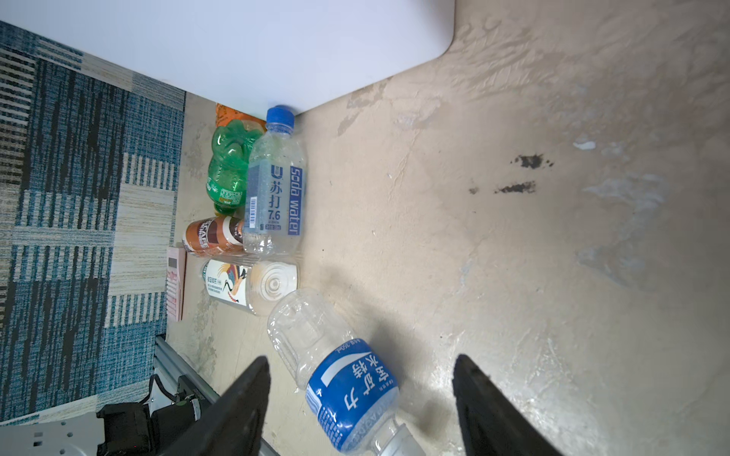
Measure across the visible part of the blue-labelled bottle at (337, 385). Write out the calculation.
Physical span: about 6.4 cm
Edges: (308, 403), (382, 359)
Span in pixels = sqrt((382 - 308)^2 + (403 - 359)^2) = 86 px
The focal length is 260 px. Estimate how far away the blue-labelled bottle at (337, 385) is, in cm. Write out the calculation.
Distance = focal length * physical span / span in pixels = 260 * 6.4 / 86 = 19.3 cm
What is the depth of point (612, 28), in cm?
15.2
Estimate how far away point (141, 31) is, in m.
0.196
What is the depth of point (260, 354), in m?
0.359
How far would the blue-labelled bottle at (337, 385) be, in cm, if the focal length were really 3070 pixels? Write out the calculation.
Distance = focal length * physical span / span in pixels = 3070 * 6.4 / 86 = 228.5 cm
